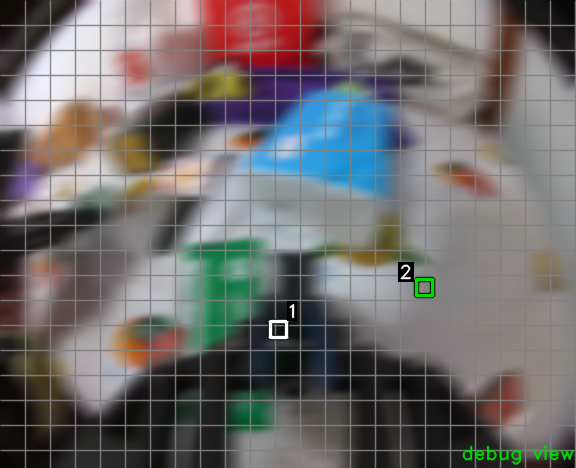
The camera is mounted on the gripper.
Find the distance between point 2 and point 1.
around 10cm
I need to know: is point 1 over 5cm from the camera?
yes
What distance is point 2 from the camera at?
around 13cm
